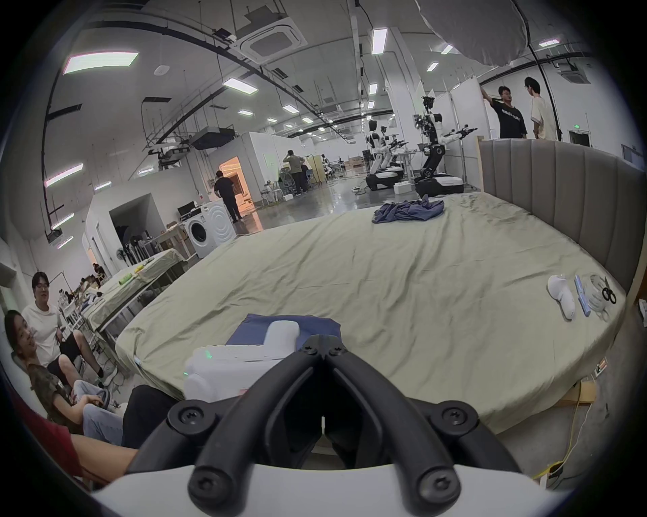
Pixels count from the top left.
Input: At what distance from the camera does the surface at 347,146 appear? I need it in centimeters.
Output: About 666 cm.
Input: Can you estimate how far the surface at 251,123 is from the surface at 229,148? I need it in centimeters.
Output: About 148 cm.
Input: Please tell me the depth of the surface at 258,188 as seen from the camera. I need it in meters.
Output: About 7.12 m.
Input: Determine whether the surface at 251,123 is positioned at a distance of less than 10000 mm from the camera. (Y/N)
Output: Y.
